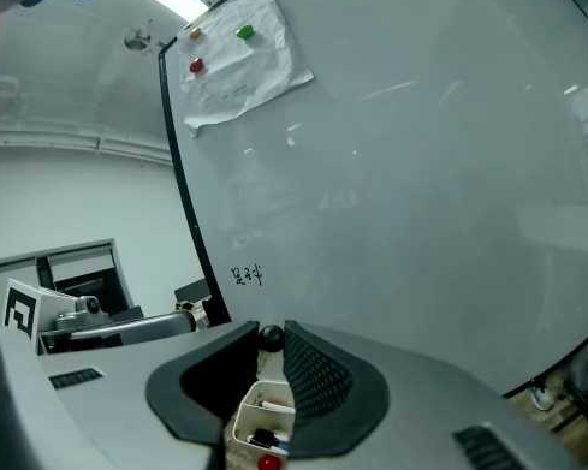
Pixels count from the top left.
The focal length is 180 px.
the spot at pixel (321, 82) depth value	7.1 inches
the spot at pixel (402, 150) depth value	6.7 inches
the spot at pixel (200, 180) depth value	9.7 inches
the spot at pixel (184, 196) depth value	10.2 inches
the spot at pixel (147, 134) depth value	79.7 inches
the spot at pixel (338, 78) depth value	6.9 inches
